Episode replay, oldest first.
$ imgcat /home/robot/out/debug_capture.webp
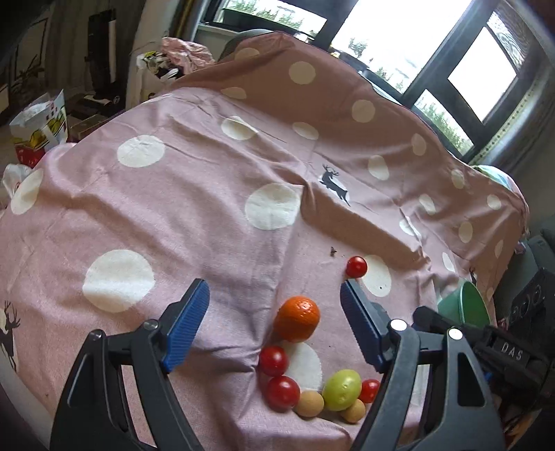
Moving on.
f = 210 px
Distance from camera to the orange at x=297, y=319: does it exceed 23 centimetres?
No.
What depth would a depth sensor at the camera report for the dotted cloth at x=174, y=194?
21.6 centimetres.
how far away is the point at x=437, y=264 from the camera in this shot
38.6 centimetres.
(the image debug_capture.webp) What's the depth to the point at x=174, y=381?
11.5 centimetres.
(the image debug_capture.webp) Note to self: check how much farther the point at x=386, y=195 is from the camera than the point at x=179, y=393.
32.2 centimetres.
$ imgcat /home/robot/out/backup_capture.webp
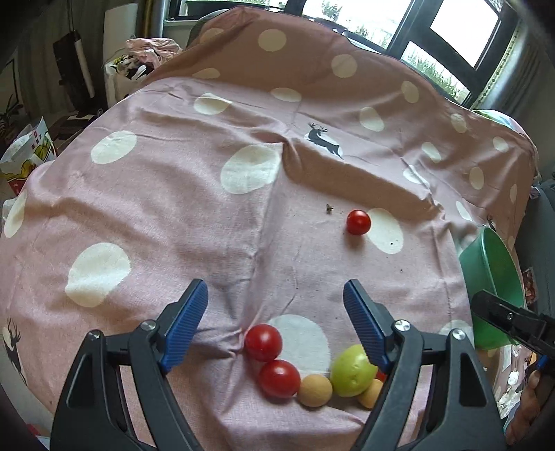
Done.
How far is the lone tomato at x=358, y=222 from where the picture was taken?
21.8 centimetres.
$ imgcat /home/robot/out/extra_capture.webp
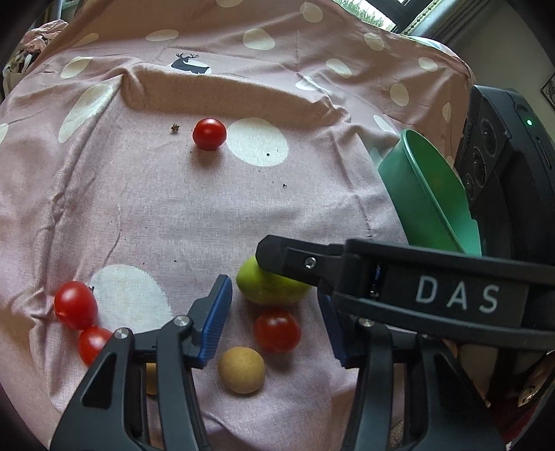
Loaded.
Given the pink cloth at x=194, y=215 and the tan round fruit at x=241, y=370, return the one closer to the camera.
The tan round fruit.
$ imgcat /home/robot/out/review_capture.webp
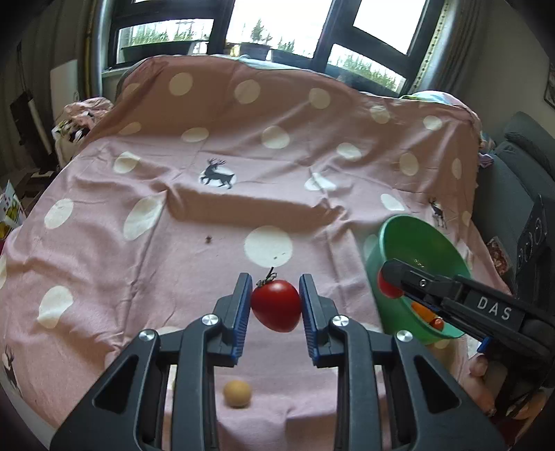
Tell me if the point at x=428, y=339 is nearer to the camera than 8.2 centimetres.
No.
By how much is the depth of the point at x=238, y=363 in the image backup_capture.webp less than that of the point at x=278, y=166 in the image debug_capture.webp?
19.2 centimetres.
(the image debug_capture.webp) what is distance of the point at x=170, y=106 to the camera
29.8 centimetres.
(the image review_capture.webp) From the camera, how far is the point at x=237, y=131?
46.8 centimetres.
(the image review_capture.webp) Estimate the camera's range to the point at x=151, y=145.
39.3 centimetres.
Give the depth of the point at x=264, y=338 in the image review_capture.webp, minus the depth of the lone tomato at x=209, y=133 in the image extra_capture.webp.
5.0 centimetres.
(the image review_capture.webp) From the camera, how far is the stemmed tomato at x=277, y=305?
10.4 centimetres.
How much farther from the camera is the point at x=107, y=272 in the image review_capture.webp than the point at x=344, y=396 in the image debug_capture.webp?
6.1 centimetres.
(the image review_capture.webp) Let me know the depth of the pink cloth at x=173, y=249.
25.1 centimetres.
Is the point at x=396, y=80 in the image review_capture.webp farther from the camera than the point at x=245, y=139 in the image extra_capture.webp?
Yes.
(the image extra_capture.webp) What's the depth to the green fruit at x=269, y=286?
10.9 centimetres.
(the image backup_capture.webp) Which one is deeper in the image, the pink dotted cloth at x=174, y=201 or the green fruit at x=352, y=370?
The pink dotted cloth.
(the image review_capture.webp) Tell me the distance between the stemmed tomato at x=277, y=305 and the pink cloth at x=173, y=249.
19.9 centimetres.
